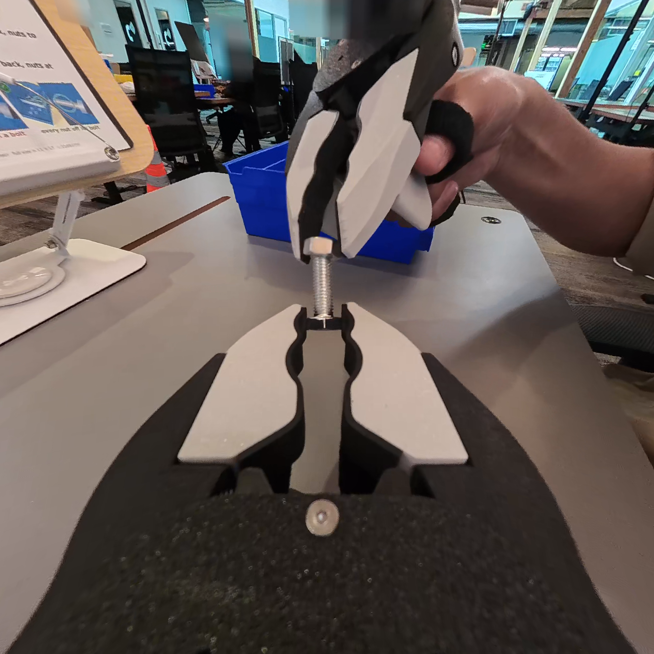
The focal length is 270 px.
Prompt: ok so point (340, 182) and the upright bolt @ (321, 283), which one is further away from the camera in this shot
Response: point (340, 182)

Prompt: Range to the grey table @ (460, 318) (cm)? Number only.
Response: 30.6

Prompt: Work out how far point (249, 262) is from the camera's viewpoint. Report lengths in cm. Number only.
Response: 38.4

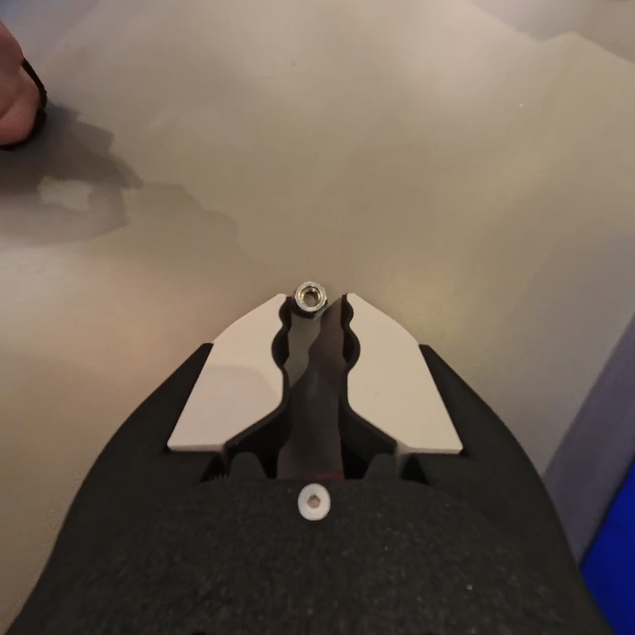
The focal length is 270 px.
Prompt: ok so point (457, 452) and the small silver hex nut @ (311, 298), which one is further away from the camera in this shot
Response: small silver hex nut @ (311, 298)

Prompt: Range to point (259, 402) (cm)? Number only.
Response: 7.2

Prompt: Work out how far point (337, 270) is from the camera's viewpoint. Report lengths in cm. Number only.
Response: 15.0

